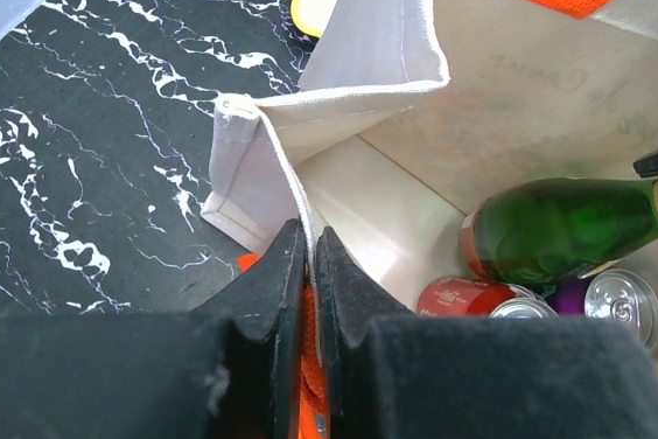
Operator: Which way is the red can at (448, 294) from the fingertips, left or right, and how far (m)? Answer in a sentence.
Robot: Centering the tool tip on the red can at (448, 294) calls for a sideways translation of 0.10 m right.
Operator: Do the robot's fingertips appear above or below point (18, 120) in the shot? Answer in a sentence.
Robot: In the shot, the robot's fingertips are below point (18, 120).
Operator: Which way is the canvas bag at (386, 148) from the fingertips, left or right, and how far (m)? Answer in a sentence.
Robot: Centering the tool tip on the canvas bag at (386, 148) calls for a sideways translation of 0.06 m right.
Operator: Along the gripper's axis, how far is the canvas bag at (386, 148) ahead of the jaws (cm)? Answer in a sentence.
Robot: The gripper's remaining advance to be level with the canvas bag at (386, 148) is 18 cm.
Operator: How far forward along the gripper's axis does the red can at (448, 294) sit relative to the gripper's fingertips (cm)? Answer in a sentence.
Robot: The forward distance from the fingertips along the tool axis to the red can at (448, 294) is 6 cm.
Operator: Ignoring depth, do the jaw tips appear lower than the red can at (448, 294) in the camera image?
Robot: No.
